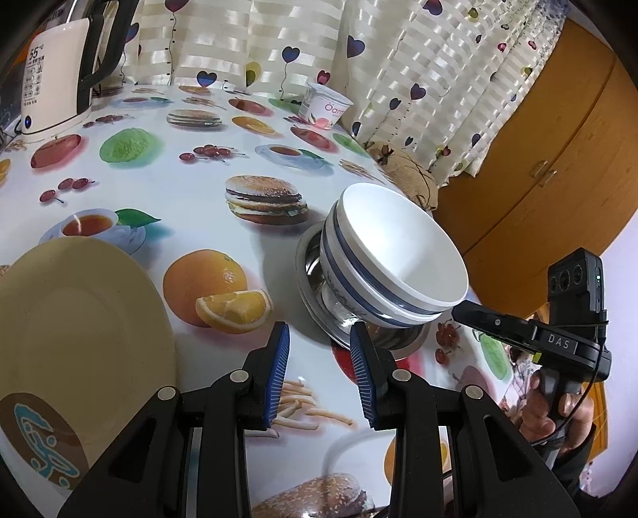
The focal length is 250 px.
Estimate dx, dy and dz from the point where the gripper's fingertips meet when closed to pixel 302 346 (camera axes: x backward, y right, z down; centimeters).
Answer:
(-4.4, -1.1, 2.3)

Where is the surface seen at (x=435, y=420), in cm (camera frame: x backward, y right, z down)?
(-5.4, 3.4, 4.4)

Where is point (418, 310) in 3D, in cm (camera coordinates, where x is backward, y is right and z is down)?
(-13.2, 5.9, 2.5)

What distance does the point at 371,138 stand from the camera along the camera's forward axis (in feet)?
2.44

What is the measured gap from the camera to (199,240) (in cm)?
18.6

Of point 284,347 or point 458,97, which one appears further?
point 458,97

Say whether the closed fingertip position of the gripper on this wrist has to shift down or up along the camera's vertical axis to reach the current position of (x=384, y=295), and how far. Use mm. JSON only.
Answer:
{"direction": "up", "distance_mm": 19}

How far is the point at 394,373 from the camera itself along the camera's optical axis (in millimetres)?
79

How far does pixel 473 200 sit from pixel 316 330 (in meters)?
1.04

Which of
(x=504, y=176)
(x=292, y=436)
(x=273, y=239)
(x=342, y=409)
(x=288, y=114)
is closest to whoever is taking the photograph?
(x=292, y=436)

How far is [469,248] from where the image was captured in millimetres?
944

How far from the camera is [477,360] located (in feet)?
0.84

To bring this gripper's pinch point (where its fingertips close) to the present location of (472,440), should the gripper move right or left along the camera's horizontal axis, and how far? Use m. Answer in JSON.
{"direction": "right", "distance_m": 0.043}

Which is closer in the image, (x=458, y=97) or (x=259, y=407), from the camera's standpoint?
(x=259, y=407)

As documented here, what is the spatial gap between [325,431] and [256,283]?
0.401 ft

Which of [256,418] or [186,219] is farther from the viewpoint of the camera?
[186,219]

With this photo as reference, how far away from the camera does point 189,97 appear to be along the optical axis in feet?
1.14

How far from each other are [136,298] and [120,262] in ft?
0.09

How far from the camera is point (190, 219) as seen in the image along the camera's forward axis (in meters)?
0.19

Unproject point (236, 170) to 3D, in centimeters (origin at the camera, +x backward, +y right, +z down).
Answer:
(-26.3, -9.5, -11.4)

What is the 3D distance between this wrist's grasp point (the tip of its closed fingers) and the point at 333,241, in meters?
0.05

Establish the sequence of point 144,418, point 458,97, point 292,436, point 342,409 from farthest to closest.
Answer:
point 458,97, point 342,409, point 292,436, point 144,418

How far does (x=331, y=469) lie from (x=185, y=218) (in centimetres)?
22.9

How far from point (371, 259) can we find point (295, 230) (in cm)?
13.4

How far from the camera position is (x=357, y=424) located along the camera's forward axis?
15.2 centimetres

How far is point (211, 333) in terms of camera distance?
14.9cm

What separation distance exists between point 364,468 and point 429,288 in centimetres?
14.5
